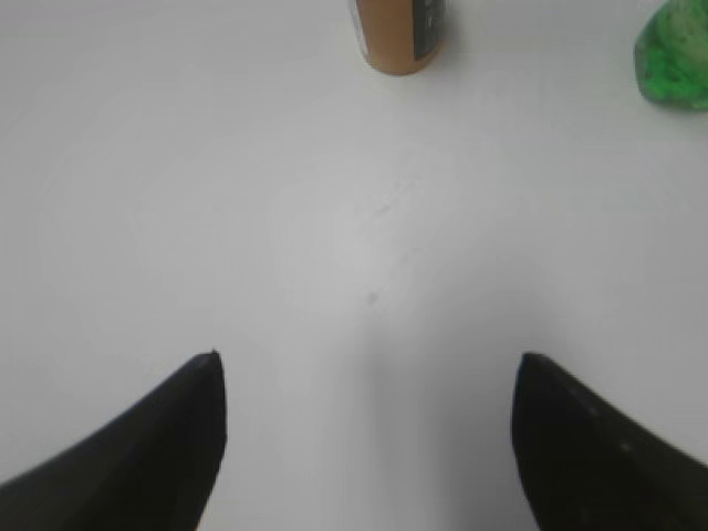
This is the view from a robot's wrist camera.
Check: the surface at 198,51 nearer than 70 centimeters to camera?
Answer:
yes
Is the surface at 184,187 farther from the camera than the surface at 523,377, or is it the other way around?
Answer:
the surface at 184,187
how far the surface at 198,51 from the surface at 184,187
Give it in cm.
Answer:
8.0 centimeters
Can you tell how far the surface at 399,186 is from the camera? Give it in cm.
Answer:
29.5 centimeters
Taking depth into account, what's the distance between the surface at 523,377 and the surface at 288,502? Give it in cm.
Answer:
21.6 centimeters
What's the 3D distance the surface at 201,155 to the surface at 233,175? Give it in cm.
Answer:
2.2 centimeters
